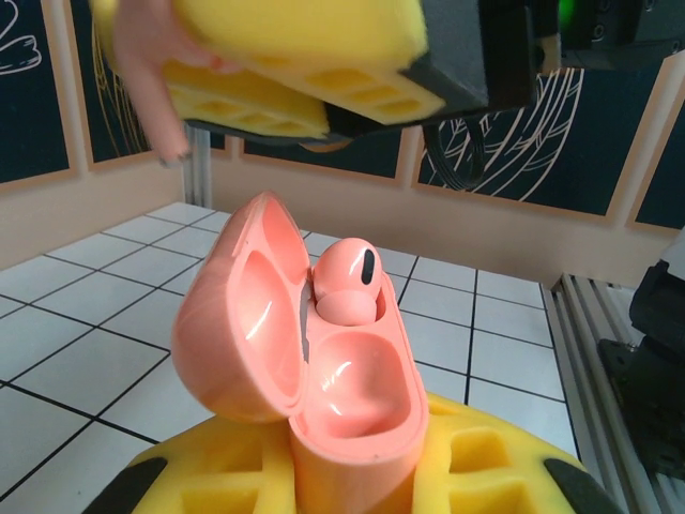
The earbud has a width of 14 mm.
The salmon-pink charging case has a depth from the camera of 71 mm.
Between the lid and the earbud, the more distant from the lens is the earbud.
